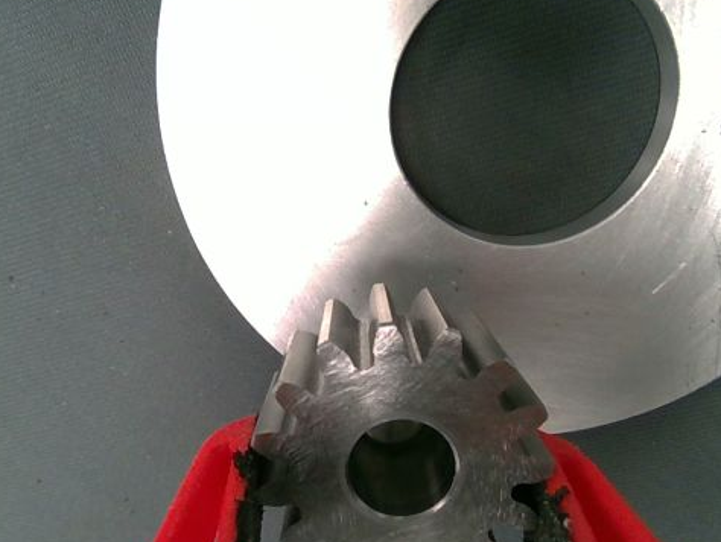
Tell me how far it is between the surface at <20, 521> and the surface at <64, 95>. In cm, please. 10.9
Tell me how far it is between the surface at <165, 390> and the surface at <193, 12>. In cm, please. 8.0
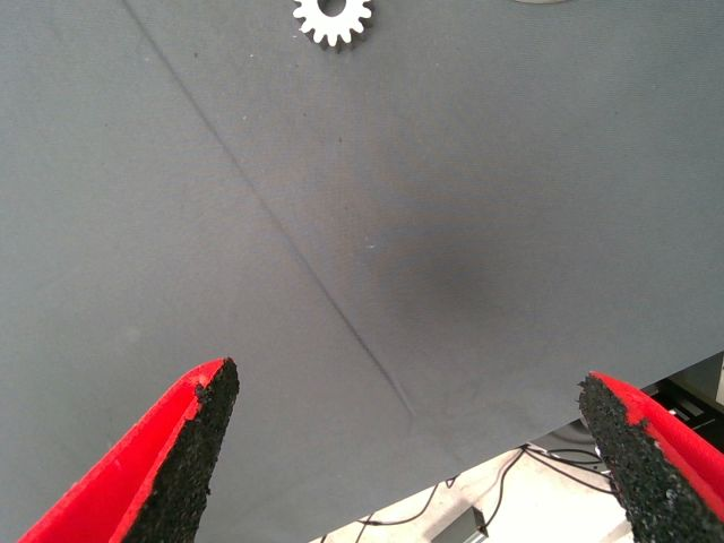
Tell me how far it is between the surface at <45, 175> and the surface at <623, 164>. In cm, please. 35.8
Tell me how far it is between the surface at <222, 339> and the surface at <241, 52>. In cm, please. 18.4
